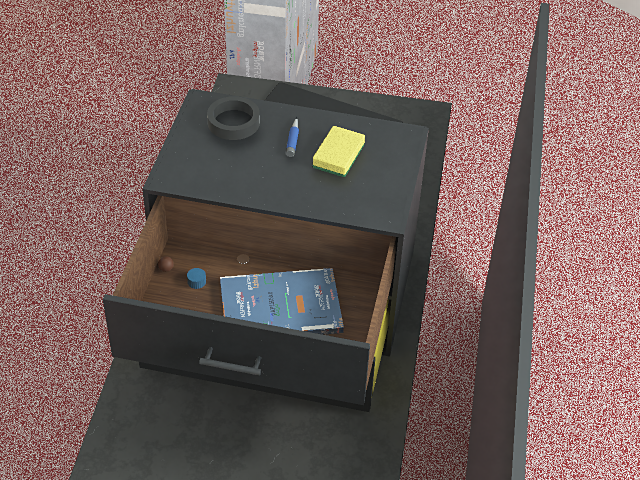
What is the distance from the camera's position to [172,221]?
2.212 metres

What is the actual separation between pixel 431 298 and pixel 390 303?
109.3cm

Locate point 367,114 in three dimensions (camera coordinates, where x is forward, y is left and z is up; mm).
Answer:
(2787, -114, 301)

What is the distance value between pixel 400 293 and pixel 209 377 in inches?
15.92

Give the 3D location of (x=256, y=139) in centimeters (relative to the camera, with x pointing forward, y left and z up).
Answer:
(220.9, 12.1, 19.1)

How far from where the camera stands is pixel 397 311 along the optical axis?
2280 millimetres

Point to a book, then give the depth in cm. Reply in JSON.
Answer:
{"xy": [285, 300], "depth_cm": 213.0}

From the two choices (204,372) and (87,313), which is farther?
(87,313)

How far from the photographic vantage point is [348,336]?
6.878 ft

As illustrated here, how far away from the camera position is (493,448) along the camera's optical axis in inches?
85.88

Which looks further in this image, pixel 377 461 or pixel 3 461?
pixel 3 461

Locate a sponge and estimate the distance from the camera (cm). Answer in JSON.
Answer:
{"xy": [338, 151], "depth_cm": 215.3}

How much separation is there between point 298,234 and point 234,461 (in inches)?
17.02

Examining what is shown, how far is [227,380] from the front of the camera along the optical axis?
2.215 meters

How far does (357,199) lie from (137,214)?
1.587 metres

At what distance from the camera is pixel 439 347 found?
127.34 inches

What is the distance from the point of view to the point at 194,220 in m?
2.197

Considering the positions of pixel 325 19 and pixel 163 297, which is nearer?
pixel 163 297

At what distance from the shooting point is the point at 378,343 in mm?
2144
